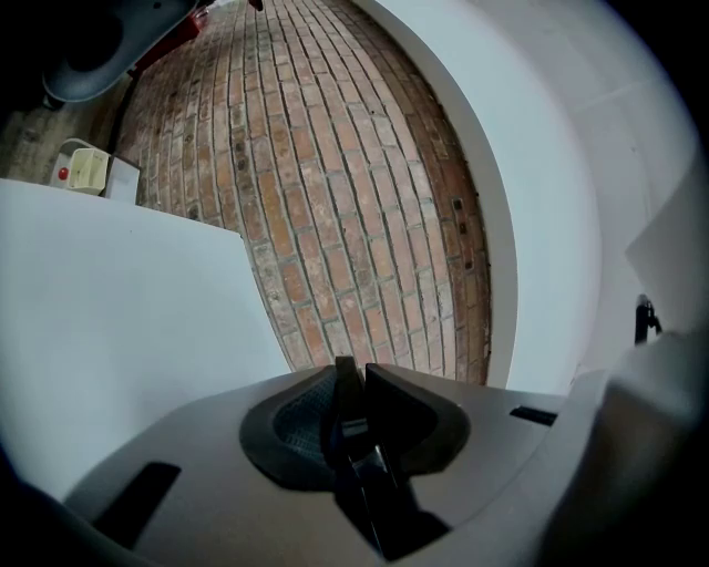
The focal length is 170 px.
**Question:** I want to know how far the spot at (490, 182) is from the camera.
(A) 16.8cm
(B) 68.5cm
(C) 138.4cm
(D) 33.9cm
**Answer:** (D) 33.9cm

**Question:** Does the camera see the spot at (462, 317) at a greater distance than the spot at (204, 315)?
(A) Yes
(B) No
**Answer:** (A) Yes

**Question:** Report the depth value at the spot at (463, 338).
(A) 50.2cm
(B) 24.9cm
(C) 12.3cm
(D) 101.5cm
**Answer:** (A) 50.2cm

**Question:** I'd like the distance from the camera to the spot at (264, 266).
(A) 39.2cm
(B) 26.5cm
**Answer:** (A) 39.2cm

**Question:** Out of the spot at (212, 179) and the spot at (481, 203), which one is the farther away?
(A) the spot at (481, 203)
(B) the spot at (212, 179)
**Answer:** (A) the spot at (481, 203)

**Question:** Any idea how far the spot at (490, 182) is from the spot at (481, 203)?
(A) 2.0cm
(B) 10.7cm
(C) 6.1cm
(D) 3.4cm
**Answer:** (B) 10.7cm

